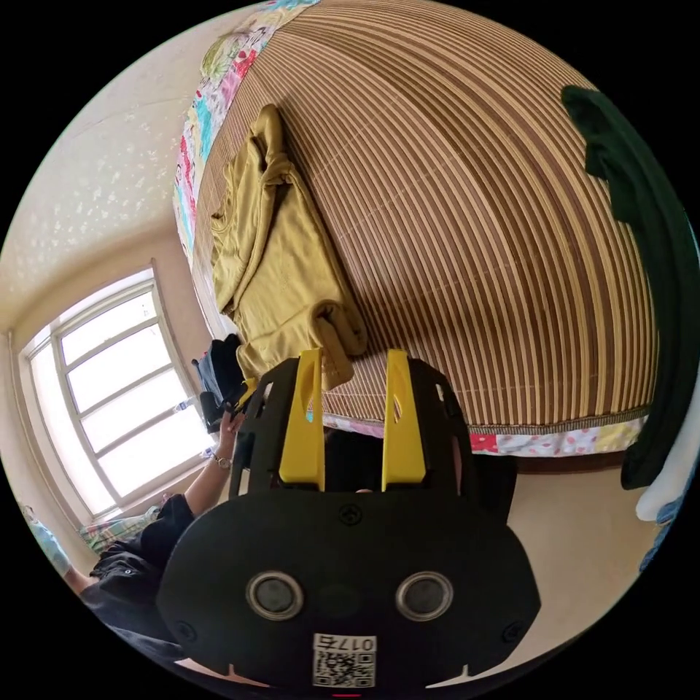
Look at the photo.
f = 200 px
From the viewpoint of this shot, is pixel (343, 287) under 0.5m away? yes
